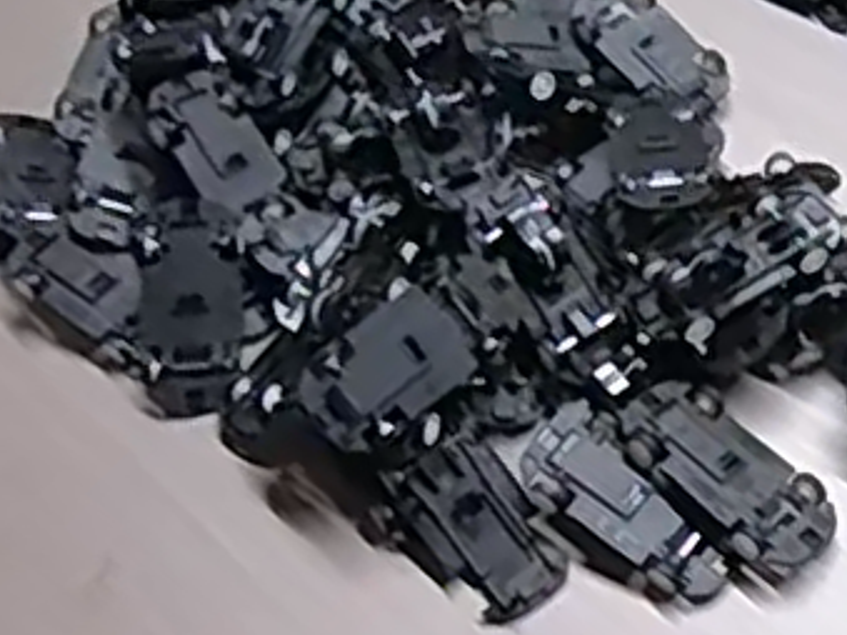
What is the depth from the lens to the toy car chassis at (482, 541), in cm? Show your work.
Edge pixels: (418, 455), (527, 616)
Physical size across the view ≈ 5.4 cm
Apparent size = √((527 - 418)² + (616 - 455)²) = 194 px
Focal length ≈ 1450 px
Depth = focal length · physical size / apparent size = 1450 · 5.4 / 194 = 40.4 cm
